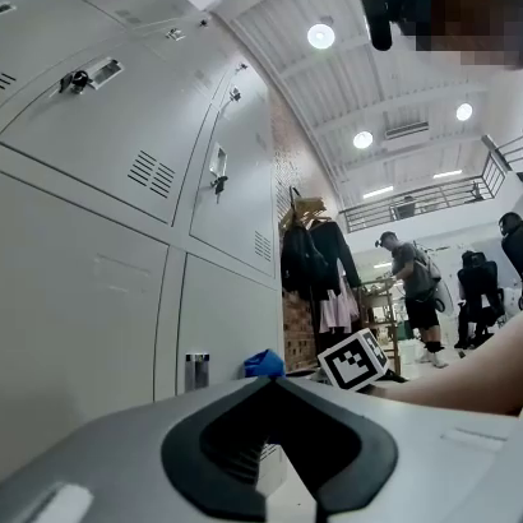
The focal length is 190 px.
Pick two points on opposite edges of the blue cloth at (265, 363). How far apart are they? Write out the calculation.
Actual span ≈ 6.7 cm
Endpoints: (244, 363), (283, 363)
Apparent span = 283 - 244 = 39 px
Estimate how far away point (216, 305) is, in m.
0.308
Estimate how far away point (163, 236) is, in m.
0.246
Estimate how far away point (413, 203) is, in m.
4.221
